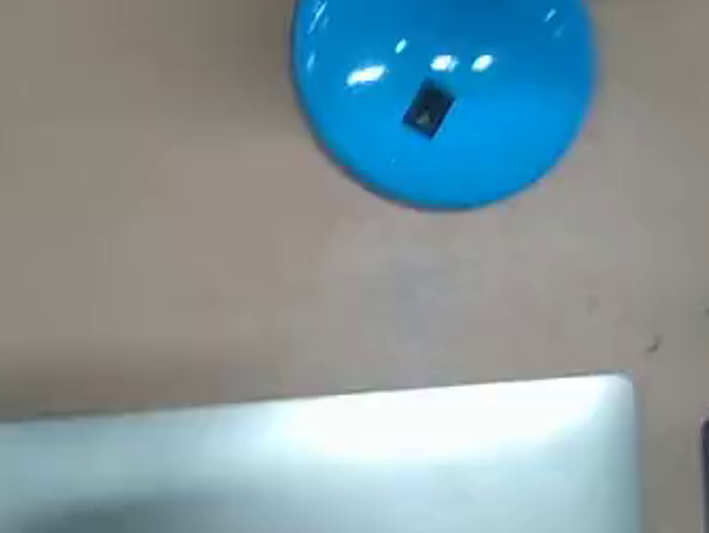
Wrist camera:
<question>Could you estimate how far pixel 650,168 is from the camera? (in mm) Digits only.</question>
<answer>397</answer>
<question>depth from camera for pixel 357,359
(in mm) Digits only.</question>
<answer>367</answer>
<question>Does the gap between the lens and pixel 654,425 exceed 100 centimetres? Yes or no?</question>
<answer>No.</answer>
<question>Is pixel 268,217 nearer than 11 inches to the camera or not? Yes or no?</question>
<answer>No.</answer>
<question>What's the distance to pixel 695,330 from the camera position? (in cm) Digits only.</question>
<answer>39.4</answer>
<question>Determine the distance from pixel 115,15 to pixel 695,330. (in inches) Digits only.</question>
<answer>11.9</answer>
